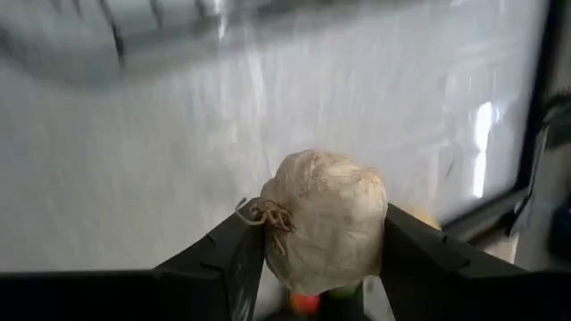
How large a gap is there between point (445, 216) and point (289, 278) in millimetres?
374

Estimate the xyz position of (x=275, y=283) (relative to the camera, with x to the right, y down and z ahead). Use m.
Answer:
(-0.015, 0.122, 0.290)

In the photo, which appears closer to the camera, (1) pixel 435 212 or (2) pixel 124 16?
(2) pixel 124 16

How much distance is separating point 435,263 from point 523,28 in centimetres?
46.1

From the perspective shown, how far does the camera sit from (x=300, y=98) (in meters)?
0.255

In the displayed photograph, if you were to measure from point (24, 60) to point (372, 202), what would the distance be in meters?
0.210

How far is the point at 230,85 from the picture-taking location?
0.225 meters

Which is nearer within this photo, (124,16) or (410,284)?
(410,284)

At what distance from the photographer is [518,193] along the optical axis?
0.449 meters

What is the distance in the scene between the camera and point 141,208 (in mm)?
217

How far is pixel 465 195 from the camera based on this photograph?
40.6cm

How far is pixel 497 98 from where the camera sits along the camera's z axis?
0.386m

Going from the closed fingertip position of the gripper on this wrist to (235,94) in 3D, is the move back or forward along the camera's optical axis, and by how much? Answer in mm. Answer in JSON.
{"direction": "forward", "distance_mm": 119}

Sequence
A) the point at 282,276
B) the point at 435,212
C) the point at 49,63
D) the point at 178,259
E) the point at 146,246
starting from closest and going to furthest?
the point at 178,259
the point at 282,276
the point at 49,63
the point at 146,246
the point at 435,212

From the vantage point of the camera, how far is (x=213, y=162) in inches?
9.20

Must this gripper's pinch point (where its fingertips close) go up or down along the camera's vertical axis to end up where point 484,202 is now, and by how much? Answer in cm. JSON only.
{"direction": "down", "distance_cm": 4.3}

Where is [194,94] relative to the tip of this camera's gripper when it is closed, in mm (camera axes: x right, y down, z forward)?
(-81, -69, 106)

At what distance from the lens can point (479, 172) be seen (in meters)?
0.409

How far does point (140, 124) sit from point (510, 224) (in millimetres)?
546

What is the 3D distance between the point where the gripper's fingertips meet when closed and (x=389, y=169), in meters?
0.239

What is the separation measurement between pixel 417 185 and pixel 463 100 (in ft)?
0.393

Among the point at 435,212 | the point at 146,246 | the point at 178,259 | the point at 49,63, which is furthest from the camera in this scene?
the point at 435,212

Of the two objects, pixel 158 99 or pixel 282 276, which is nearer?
pixel 282 276

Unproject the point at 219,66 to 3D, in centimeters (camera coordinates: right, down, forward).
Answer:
(-5.4, -7.2, 21.8)

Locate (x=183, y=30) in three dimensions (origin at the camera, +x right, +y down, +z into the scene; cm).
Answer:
(-7.5, -9.2, 20.1)

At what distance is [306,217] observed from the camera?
0.293 feet

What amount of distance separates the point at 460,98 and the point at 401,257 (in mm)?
343
